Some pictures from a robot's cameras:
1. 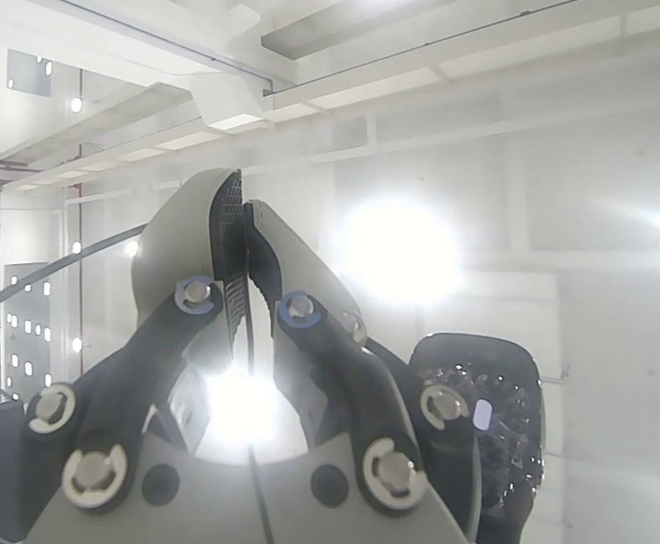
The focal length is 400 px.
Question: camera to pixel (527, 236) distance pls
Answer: 4.03 m

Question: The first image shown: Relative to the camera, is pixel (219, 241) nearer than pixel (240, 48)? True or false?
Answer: True

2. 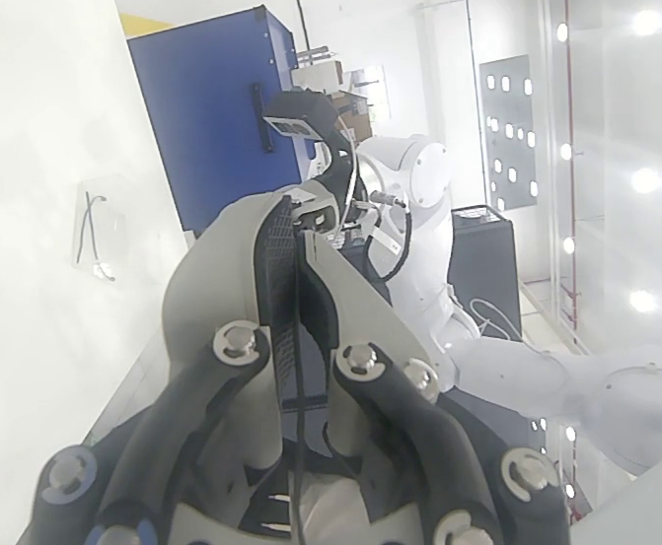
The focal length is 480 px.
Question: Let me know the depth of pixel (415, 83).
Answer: 6.49 m

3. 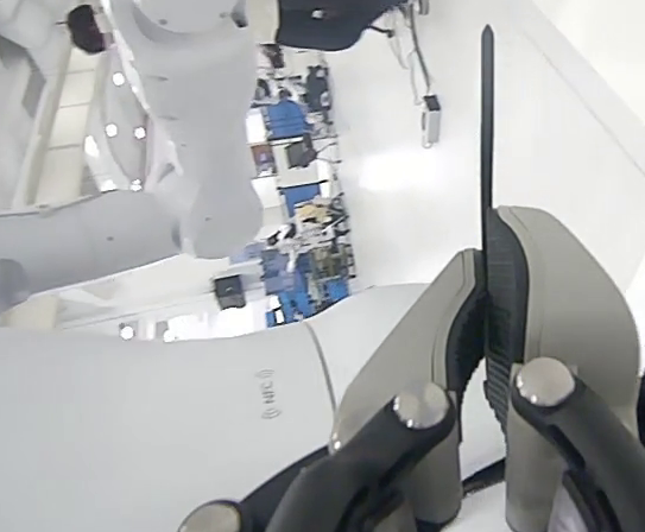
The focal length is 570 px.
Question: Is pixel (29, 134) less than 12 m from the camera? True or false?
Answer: True

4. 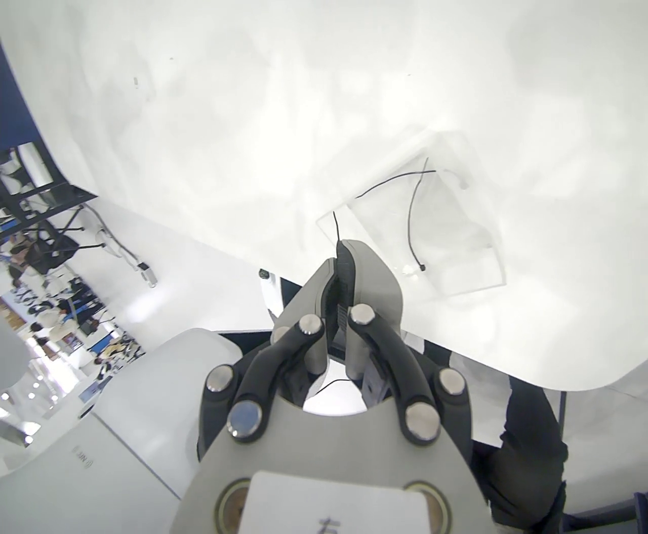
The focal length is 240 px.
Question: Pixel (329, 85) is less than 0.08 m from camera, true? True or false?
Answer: False

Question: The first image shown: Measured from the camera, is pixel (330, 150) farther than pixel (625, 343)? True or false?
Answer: True

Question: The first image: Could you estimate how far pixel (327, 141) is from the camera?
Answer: 5.34 m

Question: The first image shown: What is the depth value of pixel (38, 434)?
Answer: 0.06 m

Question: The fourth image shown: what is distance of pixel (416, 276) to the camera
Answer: 0.21 m

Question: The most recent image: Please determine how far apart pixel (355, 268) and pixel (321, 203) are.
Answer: 0.13 m

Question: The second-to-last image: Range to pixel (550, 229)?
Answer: 0.09 m

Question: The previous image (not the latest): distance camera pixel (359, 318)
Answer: 0.46 m

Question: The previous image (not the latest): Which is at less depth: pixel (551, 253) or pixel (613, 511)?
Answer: Pixel (613, 511)

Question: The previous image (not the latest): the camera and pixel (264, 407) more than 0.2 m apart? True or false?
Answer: True

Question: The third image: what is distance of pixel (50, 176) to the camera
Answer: 5.50 m

